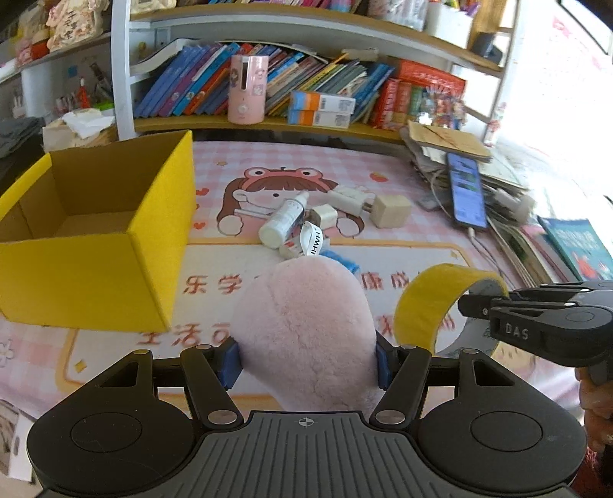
sensor-to-point (172, 134) distance - 0.30 meters
camera depth of point (361, 38) - 0.64 meters
point (429, 153) ↔ point (172, 134) distance - 0.44 meters
point (331, 288) z-depth - 0.12 meters
further back: point (429, 153) or point (369, 265) - Point (429, 153)
nearer to lens (point (358, 369) / point (236, 56)) - Point (358, 369)
